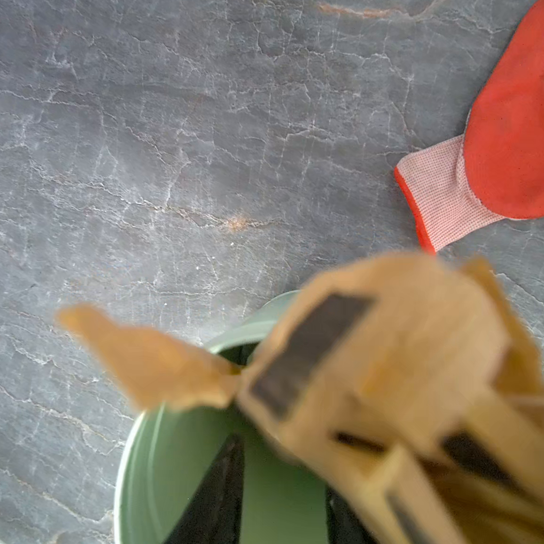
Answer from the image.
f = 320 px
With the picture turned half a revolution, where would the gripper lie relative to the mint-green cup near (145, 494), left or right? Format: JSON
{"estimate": "left"}

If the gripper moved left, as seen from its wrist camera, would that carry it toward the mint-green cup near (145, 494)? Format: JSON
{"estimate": "yes"}

